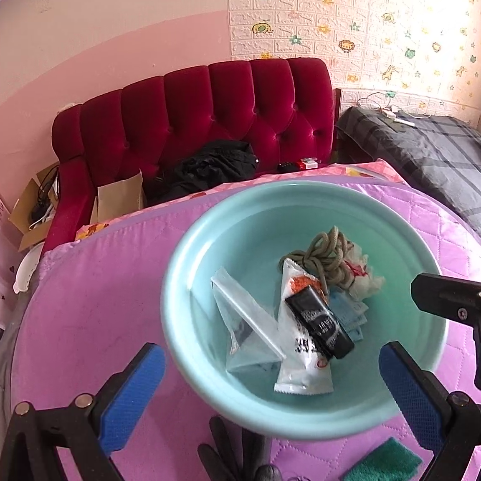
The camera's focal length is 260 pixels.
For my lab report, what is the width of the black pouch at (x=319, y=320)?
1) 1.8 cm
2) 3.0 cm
2
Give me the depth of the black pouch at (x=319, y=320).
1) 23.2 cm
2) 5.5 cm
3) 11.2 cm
1
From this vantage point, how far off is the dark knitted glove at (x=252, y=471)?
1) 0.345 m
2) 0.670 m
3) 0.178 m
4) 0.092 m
3
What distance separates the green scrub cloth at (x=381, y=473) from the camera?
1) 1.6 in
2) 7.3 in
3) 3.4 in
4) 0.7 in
2
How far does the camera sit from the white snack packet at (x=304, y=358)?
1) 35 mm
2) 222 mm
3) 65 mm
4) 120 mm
2
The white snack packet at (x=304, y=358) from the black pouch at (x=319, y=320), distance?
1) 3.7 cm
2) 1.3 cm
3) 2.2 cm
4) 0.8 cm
1
